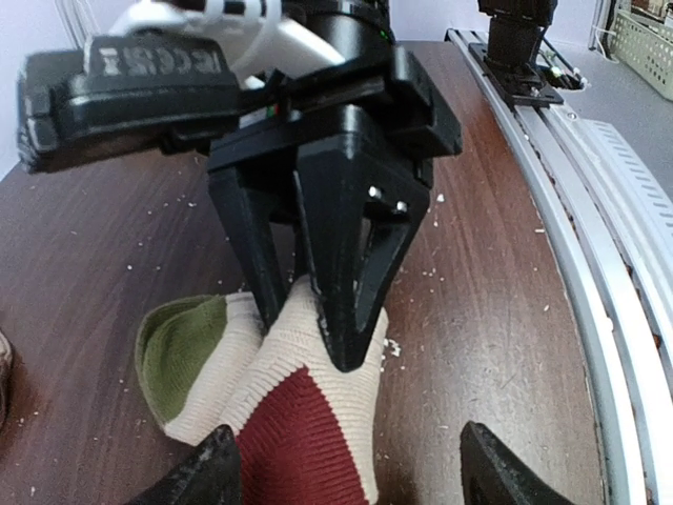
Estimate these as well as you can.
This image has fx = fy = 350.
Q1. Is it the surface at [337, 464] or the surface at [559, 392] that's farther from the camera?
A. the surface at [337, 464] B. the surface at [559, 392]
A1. B. the surface at [559, 392]

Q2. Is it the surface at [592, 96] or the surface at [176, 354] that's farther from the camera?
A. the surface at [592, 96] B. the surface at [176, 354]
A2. A. the surface at [592, 96]

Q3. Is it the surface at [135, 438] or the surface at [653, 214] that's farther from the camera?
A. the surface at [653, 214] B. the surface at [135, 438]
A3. A. the surface at [653, 214]

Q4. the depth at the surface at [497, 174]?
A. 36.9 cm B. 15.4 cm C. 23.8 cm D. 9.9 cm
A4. C. 23.8 cm

